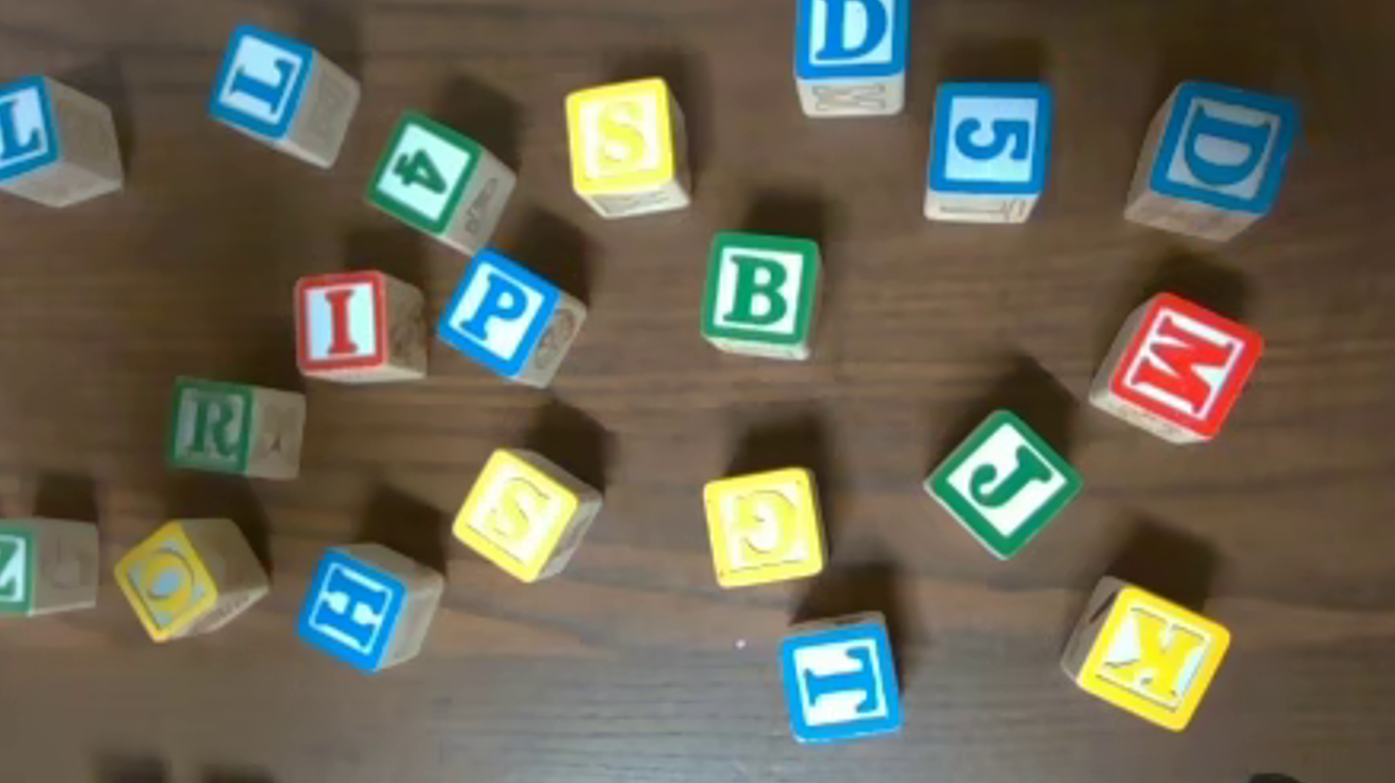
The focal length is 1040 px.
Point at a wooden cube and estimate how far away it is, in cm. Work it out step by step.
Position in the image: (189, 574)
Endpoints: (136, 613), (244, 541)
Apparent size = sqrt((244 - 136)**2 + (613 - 541)**2) = 130 px
Actual size ~ 4.0 cm
Distance = focal length * actual size / apparent size = 1040 * 4.0 / 130 = 32.0 cm
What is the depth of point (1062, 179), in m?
0.30
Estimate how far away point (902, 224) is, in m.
0.31
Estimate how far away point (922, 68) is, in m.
0.31
